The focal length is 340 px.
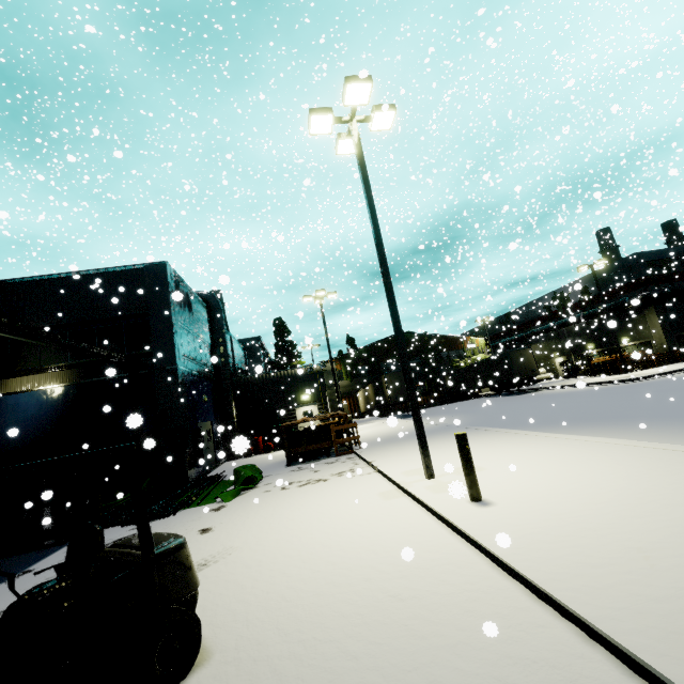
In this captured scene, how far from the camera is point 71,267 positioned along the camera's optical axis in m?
5.43

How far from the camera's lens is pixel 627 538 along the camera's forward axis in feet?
12.8

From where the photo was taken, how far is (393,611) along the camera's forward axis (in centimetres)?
361

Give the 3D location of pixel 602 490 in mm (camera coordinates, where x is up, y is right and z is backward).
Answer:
(-2342, 4117, -5410)

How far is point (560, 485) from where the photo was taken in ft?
19.4

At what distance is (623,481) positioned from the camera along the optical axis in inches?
220

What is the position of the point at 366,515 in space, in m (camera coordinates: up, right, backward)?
(-3.41, 0.47, -6.72)

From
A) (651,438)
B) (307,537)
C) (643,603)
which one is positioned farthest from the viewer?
(651,438)

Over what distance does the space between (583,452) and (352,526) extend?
5513 mm

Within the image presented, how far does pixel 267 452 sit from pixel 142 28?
20.4 meters

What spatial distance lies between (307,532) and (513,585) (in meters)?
3.81

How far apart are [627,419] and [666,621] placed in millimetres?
11681

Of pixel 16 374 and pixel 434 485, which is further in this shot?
pixel 16 374

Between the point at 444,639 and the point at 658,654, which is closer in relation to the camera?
the point at 658,654

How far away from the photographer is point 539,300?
46.3 metres

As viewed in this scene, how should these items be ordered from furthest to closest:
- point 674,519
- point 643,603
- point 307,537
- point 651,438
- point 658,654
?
point 651,438
point 307,537
point 674,519
point 643,603
point 658,654

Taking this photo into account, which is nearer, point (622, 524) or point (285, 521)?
point (622, 524)

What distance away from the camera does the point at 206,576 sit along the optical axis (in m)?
5.32

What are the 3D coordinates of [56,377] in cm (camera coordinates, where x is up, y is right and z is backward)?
(-154, -1228, -1470)

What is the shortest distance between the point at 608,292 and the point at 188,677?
45656 mm

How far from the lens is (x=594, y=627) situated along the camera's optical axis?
9.45 feet

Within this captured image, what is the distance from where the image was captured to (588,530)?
4.23 meters

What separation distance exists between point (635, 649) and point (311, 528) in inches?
202
